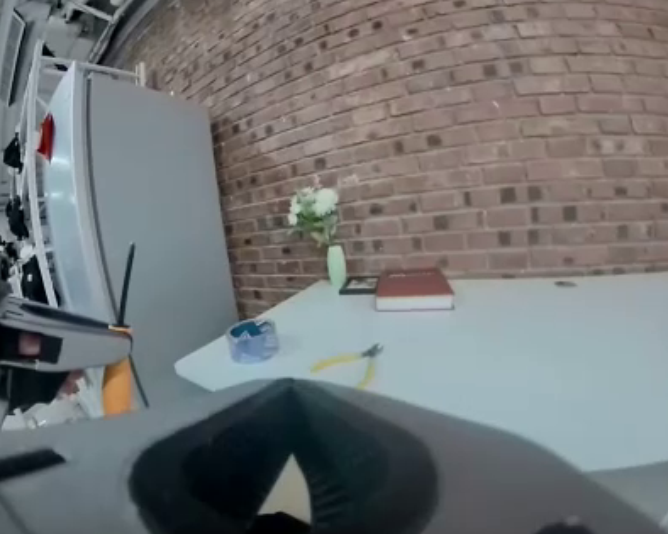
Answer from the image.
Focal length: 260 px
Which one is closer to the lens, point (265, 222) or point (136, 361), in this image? point (136, 361)
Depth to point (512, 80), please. 21.1 inches
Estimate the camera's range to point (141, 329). 24.3 inches
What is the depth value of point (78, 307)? 22.6 inches
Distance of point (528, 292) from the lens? 21.4 inches
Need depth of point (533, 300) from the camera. 19.6 inches
